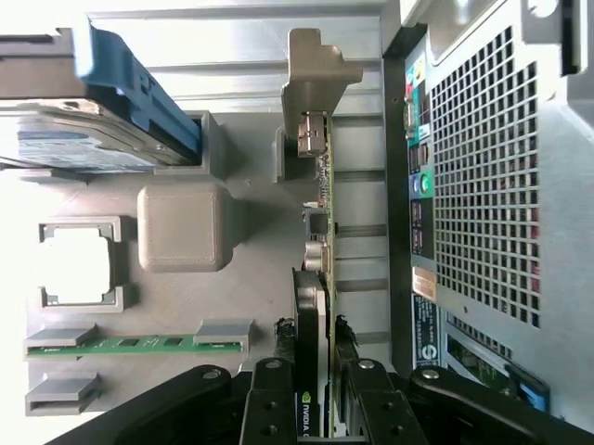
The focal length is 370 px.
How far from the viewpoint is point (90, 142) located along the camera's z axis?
0.505 ft

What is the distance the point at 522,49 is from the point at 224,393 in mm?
151

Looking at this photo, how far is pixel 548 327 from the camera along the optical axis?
0.399 feet

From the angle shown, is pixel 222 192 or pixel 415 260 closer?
pixel 222 192

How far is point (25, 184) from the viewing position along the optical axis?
25.3 centimetres

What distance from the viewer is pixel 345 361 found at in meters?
0.114

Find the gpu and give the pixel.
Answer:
(320,243)

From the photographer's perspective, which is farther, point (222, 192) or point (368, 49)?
point (368, 49)

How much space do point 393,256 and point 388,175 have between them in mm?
56

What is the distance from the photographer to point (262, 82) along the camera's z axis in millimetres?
262

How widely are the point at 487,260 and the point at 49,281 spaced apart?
0.856ft

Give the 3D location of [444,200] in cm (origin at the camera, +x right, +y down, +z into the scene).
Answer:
(8.3, -1.5, 20.3)

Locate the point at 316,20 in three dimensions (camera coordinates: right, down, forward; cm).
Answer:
(1.4, -14.9, 26.1)

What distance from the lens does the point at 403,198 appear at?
24.9cm

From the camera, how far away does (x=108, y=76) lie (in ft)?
0.341

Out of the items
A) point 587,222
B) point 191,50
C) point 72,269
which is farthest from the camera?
point 191,50

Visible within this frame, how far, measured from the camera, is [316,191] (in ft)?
0.860

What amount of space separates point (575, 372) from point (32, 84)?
0.184 meters
